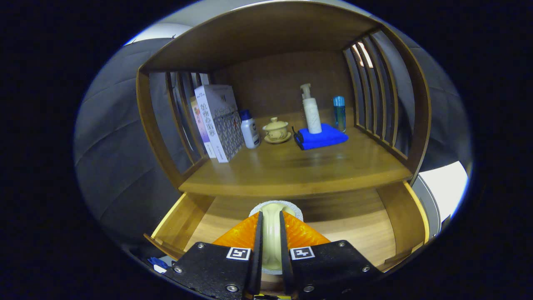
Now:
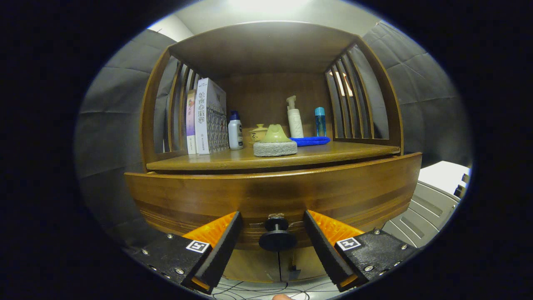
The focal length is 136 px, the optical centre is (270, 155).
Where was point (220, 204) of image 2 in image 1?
hidden
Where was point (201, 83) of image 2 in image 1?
[198, 93]
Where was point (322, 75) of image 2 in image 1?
[340, 52]
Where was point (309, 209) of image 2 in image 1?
hidden
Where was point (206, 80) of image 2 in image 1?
[202, 88]
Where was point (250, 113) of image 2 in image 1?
[263, 102]
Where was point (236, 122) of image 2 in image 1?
[249, 122]
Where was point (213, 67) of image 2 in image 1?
[208, 61]
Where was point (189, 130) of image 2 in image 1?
[204, 137]
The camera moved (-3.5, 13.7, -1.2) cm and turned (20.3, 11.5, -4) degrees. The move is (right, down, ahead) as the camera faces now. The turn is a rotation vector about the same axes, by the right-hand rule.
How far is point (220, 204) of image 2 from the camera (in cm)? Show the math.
Match in image 1: hidden, so can't triangulate
Estimated depth ≈ 14.7 cm
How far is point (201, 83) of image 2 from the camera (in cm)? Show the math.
Match in image 1: (198, 93)
Lens distortion: too large to triangulate
Estimated depth ≈ 29.8 cm
